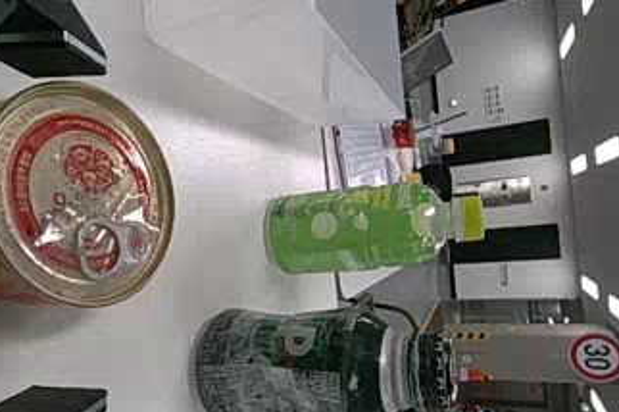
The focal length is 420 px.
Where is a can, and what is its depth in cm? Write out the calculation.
Position in the image: (68, 185)
Edges: (66, 83), (69, 305)
Apparent size = √((69 - 66)² + (305 - 83)²) = 222 px
Physical size ≈ 7.2 cm
Distance = focal length × physical size / apparent size = 420 × 7.2 / 222 = 13.6 cm
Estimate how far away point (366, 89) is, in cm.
31.2
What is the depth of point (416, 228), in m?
0.273
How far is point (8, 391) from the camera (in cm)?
13.9
